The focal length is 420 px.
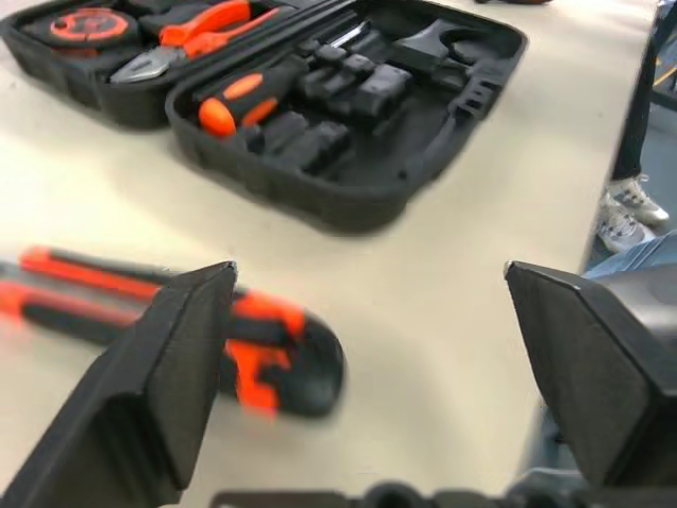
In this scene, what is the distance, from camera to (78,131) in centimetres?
22.6

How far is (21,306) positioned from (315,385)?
0.355 ft

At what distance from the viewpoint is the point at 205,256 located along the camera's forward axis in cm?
17.5

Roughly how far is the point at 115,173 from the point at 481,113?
0.194m

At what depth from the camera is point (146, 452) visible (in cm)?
6.6

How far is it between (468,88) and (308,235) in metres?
0.137

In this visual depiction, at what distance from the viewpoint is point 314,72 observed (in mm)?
254

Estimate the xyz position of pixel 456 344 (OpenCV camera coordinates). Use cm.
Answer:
(4.5, 3.3, 15.8)

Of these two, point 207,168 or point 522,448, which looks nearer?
point 522,448

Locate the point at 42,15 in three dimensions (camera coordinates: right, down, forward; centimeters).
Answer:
(-18.5, -15.3, 26.3)

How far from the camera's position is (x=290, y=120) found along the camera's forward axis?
22.5cm

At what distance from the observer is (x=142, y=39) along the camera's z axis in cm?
26.7

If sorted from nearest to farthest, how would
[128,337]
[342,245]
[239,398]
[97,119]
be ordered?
[128,337], [239,398], [342,245], [97,119]

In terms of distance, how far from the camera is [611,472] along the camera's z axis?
0.217ft

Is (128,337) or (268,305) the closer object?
(128,337)

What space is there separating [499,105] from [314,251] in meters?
0.189

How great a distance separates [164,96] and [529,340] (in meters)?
0.215

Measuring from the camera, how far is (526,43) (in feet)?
0.959

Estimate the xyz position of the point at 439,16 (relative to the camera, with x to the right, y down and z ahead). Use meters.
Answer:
(0.082, -0.191, 0.329)

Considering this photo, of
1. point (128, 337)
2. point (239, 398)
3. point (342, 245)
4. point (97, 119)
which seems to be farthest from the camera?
point (97, 119)

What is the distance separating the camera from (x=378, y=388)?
5.61 inches
